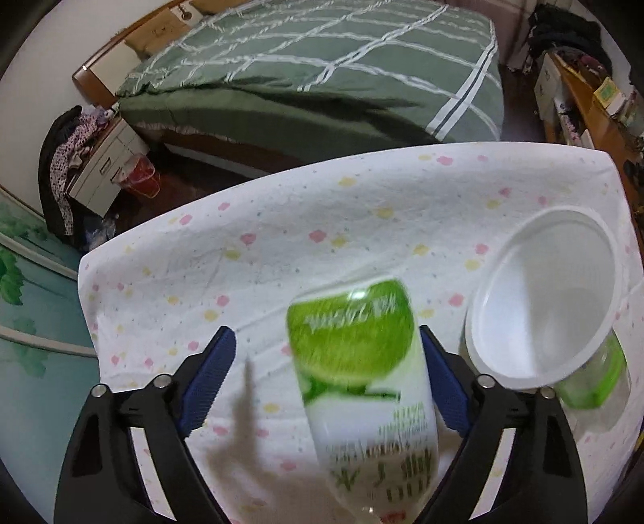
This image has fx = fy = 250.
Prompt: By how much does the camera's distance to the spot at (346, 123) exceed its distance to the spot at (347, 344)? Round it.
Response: approximately 43 cm

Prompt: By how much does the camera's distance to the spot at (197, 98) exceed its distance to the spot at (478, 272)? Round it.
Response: approximately 56 cm

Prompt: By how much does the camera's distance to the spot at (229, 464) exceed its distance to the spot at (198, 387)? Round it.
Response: approximately 4 cm

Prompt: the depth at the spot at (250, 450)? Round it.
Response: approximately 12 cm

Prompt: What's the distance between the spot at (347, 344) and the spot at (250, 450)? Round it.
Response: approximately 11 cm

